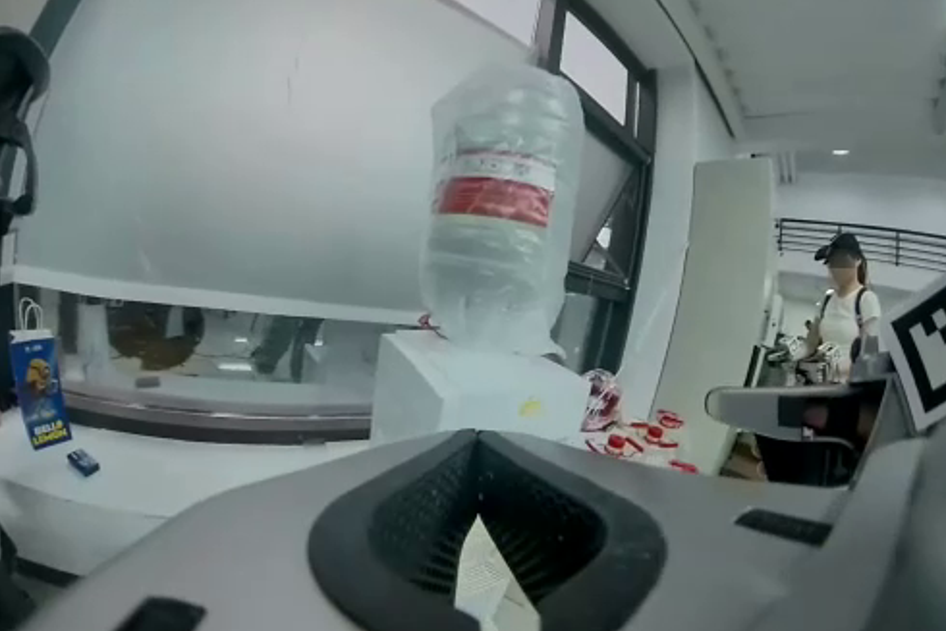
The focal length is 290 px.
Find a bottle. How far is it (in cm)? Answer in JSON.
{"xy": [510, 130], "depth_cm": 38.5}
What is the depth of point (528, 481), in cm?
7.8
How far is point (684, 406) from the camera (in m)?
1.225
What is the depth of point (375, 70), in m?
0.767
